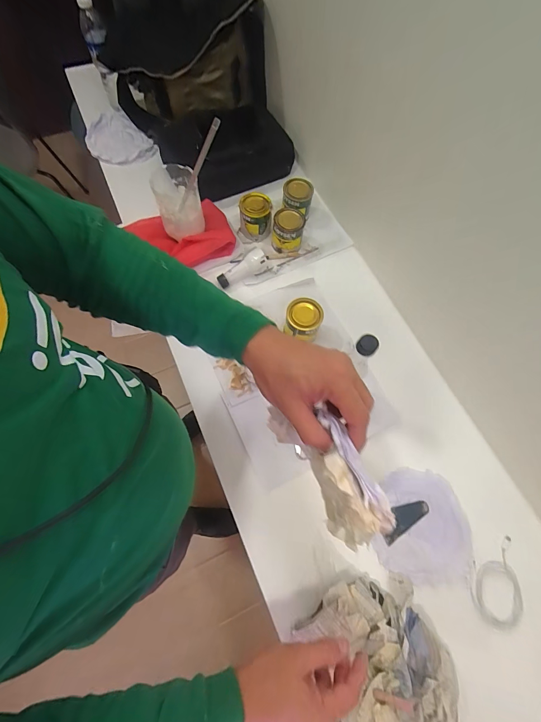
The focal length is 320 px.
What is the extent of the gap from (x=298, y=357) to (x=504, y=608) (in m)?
0.57

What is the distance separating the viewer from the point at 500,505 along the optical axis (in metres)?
0.59

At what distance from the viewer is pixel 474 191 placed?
2.840 ft

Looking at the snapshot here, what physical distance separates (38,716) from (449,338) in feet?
4.00

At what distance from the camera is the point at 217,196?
0.81 meters

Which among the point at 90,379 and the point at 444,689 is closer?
the point at 90,379

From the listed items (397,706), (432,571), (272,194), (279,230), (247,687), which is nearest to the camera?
(247,687)

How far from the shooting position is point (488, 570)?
54.2 cm

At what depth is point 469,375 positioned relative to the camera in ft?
3.46

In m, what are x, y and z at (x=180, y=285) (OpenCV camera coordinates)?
(-0.097, -0.081, 0.342)

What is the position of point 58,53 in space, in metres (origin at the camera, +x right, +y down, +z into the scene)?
(-0.615, -0.893, 0.928)

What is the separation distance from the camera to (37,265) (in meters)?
0.31

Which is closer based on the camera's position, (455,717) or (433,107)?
(455,717)

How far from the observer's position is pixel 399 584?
0.52 meters

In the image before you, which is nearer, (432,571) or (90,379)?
(90,379)

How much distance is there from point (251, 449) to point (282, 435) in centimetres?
19.6

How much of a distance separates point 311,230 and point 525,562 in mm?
788

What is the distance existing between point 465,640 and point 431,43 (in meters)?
0.99

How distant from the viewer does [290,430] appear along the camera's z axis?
41.5 cm

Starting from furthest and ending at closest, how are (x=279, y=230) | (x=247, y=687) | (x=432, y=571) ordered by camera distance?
1. (x=279, y=230)
2. (x=432, y=571)
3. (x=247, y=687)

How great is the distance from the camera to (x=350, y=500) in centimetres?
28.5

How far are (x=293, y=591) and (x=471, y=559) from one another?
302 millimetres

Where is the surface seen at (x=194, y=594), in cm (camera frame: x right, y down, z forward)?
(-27.4, 83.9, 114.7)
